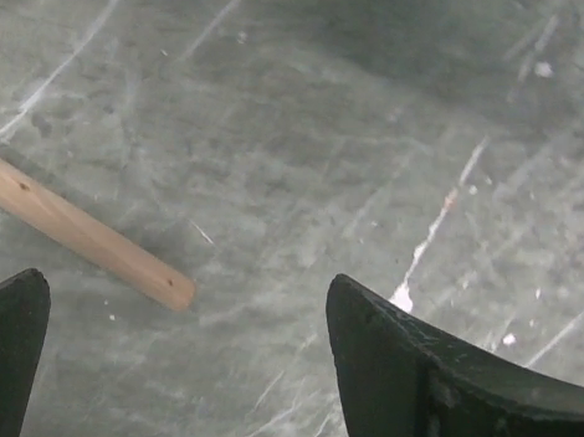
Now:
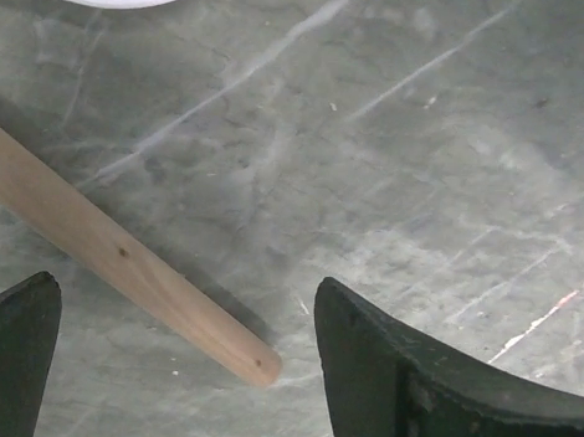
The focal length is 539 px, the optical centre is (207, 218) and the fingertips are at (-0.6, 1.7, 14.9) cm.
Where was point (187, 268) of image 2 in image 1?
[93, 209]
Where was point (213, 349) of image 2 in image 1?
[144, 289]
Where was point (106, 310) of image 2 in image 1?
[34, 259]
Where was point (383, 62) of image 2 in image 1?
[190, 12]
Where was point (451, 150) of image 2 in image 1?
[277, 74]
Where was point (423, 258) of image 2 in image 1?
[295, 175]
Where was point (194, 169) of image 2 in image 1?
[71, 120]
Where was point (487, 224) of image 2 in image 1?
[339, 134]
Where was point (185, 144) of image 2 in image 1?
[58, 100]
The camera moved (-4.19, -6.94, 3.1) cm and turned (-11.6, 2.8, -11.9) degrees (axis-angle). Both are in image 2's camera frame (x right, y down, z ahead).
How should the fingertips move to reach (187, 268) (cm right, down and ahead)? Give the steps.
Match in image 1: (93, 209)
Lens distortion: small
Corrected for the turn = (93, 209) rotated by (11.6, -2.8, 11.9) degrees = (78, 71)
Disparity in y = 71 - 268 = -197 px
Pixels from centre = 71 - 218 = -147 px
Depth = (focal length * move down - pixels from centre * move ahead) / disparity = (539 * (-6.94) - (-147) * 3.1) / (-197) = (-3740.66 - (-455.7)) / (-197) = -3284.96 / (-197) = 16.7 cm
Right of the camera = (x - centre x) * depth / focal length = (187 - 207) * 16.7 / 539 = -0.6 cm
Down from the camera = (y - centre y) * depth / focal length = (268 - 218) * 16.7 / 539 = 1.5 cm
Offset = (right, down, depth) - fingertips = (-0.6, 1.5, 16.7) - (-0.6, 1.7, 14.9) = (0.0, -0.2, 1.8) cm
If I closed now, would that point be between the fingertips? maybe
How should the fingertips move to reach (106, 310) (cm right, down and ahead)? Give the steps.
Match in image 1: (34, 259)
Lens distortion: small
Corrected for the turn = (34, 259) rotated by (11.6, -2.8, 11.9) degrees = (9, 109)
Disparity in y = 109 - 310 = -201 px
Pixels from centre = 109 - 218 = -109 px
Depth = (focal length * move down - pixels from centre * move ahead) / disparity = (539 * (-6.94) - (-109) * 3.1) / (-201) = (-3740.66 - (-337.9)) / (-201) = -3402.76 / (-201) = 16.9 cm
Right of the camera = (x - centre x) * depth / focal length = (106 - 207) * 16.9 / 539 = -3.2 cm
Down from the camera = (y - centre y) * depth / focal length = (310 - 218) * 16.9 / 539 = 2.9 cm
Offset = (right, down, depth) - fingertips = (-3.2, 2.9, 16.9) - (-0.6, 1.7, 14.9) = (-2.6, 1.2, 2.0) cm
If I closed now, would that point be between the fingertips? no
